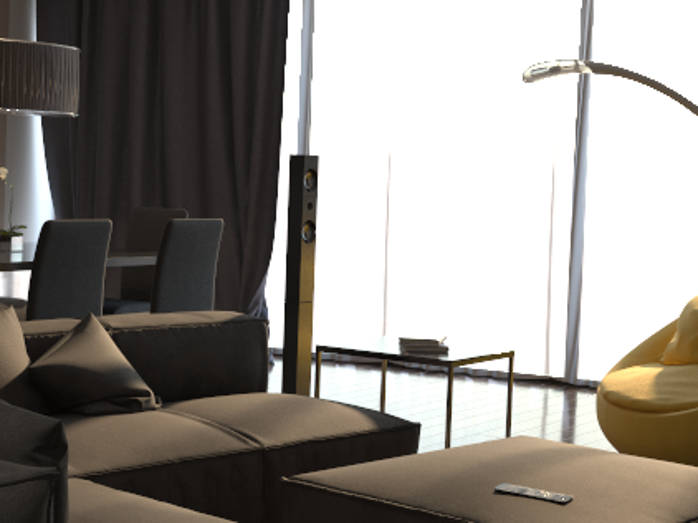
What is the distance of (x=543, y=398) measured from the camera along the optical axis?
7987 mm

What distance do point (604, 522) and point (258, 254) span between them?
6.03 meters

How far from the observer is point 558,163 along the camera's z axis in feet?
27.6

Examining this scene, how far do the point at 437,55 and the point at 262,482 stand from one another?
15.8ft

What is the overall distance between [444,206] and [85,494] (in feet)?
17.5

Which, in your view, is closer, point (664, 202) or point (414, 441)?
point (414, 441)

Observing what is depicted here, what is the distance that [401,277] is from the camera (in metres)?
8.94

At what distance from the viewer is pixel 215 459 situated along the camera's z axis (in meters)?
4.31

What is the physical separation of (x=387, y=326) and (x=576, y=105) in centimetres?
182

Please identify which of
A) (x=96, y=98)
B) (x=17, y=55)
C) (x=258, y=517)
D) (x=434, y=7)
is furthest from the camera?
(x=96, y=98)

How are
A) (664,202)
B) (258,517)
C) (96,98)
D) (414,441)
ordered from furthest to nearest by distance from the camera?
(96,98) → (664,202) → (414,441) → (258,517)

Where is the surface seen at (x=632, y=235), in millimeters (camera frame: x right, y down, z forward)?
(1618, -146, 8193)

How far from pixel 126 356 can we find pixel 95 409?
52 cm

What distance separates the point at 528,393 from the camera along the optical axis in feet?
26.8

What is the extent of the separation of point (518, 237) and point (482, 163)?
19.7 inches

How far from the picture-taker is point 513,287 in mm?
8631

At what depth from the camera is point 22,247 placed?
716 centimetres

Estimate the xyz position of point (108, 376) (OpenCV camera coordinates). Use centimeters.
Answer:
(-73, 35, 462)

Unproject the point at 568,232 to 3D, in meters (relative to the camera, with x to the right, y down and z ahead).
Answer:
(1.28, -0.17, 8.44)

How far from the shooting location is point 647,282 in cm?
821

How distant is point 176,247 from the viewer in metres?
6.66

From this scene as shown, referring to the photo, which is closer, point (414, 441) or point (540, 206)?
point (414, 441)

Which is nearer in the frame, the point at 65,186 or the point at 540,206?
the point at 540,206
